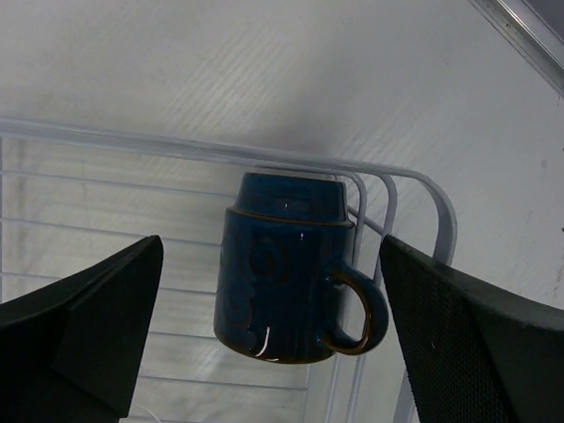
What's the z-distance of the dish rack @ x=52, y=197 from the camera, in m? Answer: 0.238 meters
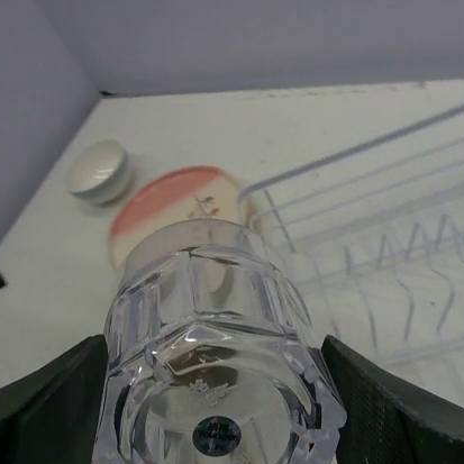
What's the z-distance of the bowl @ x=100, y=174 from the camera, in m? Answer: 0.699 meters
